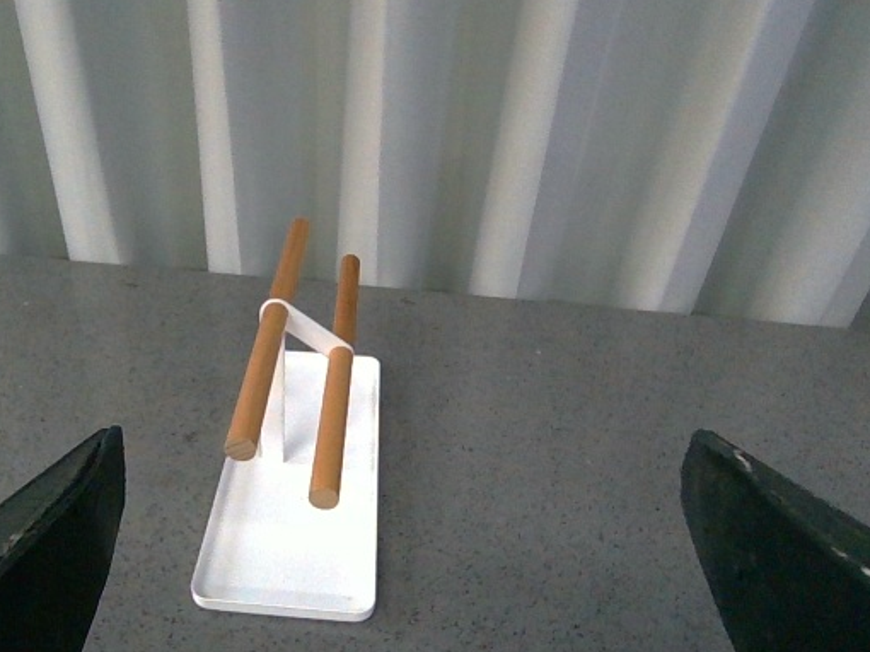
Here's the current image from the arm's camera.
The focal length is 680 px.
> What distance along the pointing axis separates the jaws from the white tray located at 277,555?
Roughly 21.2 cm
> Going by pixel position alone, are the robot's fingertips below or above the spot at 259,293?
Below
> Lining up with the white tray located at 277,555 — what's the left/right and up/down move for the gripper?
Left: 4.5 cm, down: 27.0 cm
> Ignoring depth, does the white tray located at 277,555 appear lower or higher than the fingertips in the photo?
Lower
